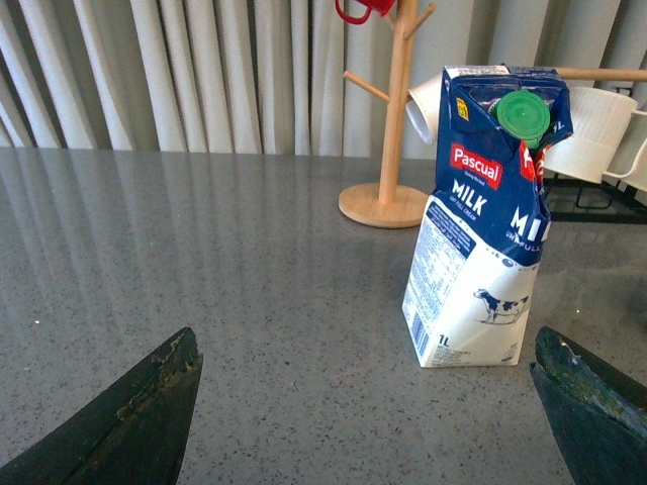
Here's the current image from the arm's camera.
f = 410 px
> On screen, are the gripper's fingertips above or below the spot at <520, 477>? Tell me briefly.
The gripper's fingertips appear above the spot at <520, 477> in the shot.
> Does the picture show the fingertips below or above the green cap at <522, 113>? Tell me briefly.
The fingertips appear below the green cap at <522, 113> in the picture.
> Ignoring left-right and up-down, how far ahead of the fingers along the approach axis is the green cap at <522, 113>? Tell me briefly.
It's 6.0 inches.
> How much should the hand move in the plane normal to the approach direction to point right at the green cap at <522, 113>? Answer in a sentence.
It's 4.0 inches right and 0.9 inches up in the gripper's frame.
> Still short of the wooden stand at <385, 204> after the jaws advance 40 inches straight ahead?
no
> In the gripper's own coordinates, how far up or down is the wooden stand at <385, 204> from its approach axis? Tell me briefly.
Move the gripper 5.7 inches down.
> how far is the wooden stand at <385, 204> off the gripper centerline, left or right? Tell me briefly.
It's 2.9 inches right.
